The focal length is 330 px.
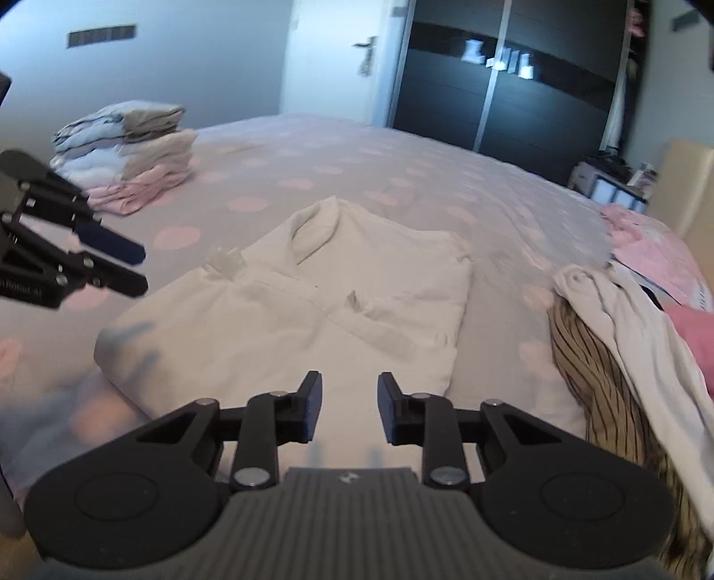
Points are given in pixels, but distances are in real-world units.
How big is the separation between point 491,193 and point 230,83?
2138 mm

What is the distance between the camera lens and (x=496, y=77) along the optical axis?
5.997 ft

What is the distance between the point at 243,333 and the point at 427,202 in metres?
0.543

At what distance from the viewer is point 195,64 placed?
1.597 meters

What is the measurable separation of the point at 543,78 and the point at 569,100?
238mm

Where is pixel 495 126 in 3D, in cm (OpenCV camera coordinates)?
(103.2, -126.8, 202.8)

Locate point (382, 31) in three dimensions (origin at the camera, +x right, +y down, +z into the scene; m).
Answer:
(0.219, -2.037, 1.914)

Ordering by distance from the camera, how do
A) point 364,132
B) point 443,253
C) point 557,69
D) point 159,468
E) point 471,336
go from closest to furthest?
point 159,468, point 471,336, point 443,253, point 364,132, point 557,69

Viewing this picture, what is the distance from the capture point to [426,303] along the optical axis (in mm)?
359

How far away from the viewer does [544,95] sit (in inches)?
68.19

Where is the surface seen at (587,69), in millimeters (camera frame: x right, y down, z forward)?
(1636, -1620, 1459)

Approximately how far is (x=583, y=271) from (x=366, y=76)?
242.0 cm

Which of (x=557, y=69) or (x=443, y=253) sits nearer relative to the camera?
(x=443, y=253)

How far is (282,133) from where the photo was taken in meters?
1.082

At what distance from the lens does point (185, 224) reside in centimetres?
46.2

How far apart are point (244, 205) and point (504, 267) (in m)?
0.449

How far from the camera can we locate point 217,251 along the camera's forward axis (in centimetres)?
35.8

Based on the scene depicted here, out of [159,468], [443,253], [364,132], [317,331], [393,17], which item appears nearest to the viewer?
[159,468]

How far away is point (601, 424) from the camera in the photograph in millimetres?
243

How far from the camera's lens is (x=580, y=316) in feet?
1.225

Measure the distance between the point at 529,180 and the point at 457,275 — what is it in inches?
40.29

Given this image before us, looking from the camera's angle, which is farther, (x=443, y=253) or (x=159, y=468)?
(x=443, y=253)

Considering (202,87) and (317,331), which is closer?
(317,331)
